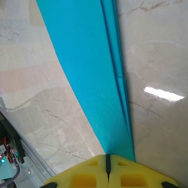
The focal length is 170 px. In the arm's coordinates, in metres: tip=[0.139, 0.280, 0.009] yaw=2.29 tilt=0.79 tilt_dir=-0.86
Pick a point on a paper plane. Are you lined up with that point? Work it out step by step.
Paper plane: pixel (87, 63)
Where the gripper would land, going straight down: (113, 161)
Gap right in the picture ≈ -0.014 m
Gap up in the picture ≈ 0.054 m
Picture right, in the arm's axes = (cos(yaw), sin(yaw)) = (cos(2.29), sin(2.29)) = (-0.659, 0.752)
Picture up, in the arm's axes = (-sin(yaw), cos(yaw)) = (-0.752, -0.659)
Move = gap right · picture right + gap up · picture up = -0.014 · (-0.659, 0.752) + 0.054 · (-0.752, -0.659) = (-0.031, -0.046) m
Goal = tip + move = (0.139, 0.280) + (-0.031, -0.046) = (0.108, 0.234) m
Distance to move = √((-0.031)² + (-0.046)²) = 0.055 m
Lined up (within 0.02 m)? 0.055 ≥ 0.02, so no
